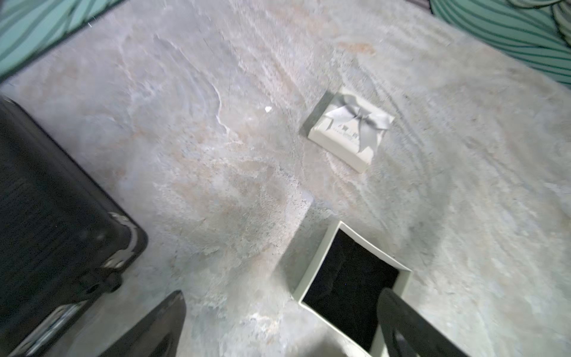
fingertip-to-grey bow located at x=373, y=122 displacement (centimetres):
10 to the right, 4 up, 17 forward
the white box located at x=337, y=226 offset from gripper (L/R) (centimetres):
5 to the right
fingertip approach offset of the white box located at x=337, y=226 (centimetres):
8
